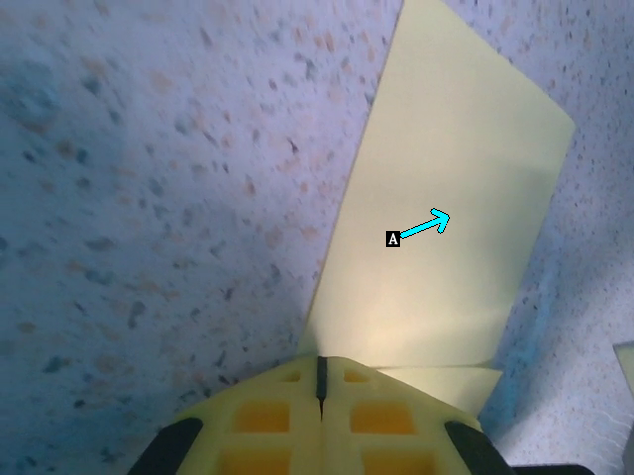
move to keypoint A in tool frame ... Right: 36 millimeters, up: 26 millimeters and forward: 37 millimeters.
